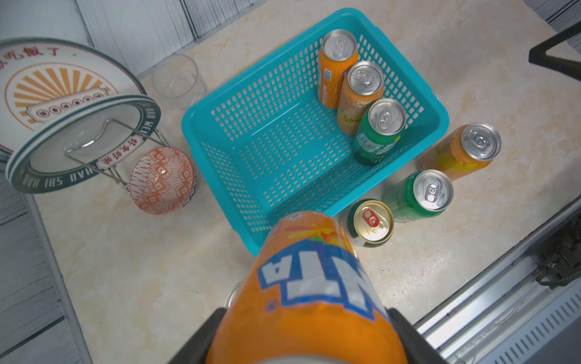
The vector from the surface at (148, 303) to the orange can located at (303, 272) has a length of 45.1 centimeters.
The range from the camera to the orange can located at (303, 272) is 7.0 centimeters.
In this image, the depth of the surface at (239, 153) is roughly 43.6 centimeters.
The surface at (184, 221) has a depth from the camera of 41.6 centimeters.
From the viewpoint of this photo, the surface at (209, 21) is 52.1 centimeters away.
